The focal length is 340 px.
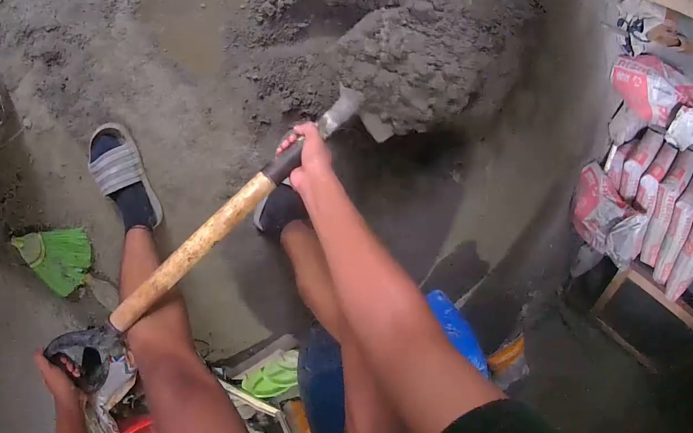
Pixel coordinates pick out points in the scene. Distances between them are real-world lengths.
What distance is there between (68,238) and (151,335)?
0.508 meters

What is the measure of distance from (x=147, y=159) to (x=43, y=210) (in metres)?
0.324

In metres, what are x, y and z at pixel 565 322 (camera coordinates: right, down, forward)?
(1.679, 0.814, 2.116)

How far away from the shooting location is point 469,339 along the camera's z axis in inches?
49.26

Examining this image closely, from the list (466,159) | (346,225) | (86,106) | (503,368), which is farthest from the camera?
(503,368)

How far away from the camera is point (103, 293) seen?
79.8cm

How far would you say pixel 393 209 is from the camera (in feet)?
3.426

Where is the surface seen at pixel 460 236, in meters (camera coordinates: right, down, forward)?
(0.447, 0.081, 1.290)

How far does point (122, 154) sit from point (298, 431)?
167.1cm

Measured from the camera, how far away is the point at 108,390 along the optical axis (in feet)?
2.668

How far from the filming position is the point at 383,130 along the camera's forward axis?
65.4 centimetres

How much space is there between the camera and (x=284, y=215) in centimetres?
89.2

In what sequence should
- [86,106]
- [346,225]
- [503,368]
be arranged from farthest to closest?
1. [503,368]
2. [86,106]
3. [346,225]

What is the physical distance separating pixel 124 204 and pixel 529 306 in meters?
2.203

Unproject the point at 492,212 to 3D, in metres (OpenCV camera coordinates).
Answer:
(0.573, -0.010, 1.258)

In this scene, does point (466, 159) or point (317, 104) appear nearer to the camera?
point (317, 104)

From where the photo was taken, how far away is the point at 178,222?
77.8 cm

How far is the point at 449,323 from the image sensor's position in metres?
1.225

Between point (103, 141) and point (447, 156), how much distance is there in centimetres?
89.6

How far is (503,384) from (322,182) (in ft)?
8.392

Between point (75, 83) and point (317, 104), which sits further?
point (317, 104)

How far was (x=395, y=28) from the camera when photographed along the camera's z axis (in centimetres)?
50.5
